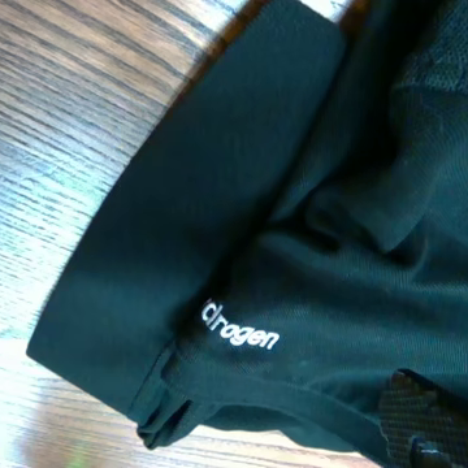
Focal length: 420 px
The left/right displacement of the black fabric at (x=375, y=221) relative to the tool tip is 6.4 centimetres to the right.
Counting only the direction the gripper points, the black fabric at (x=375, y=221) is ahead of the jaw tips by 5.6 centimetres.
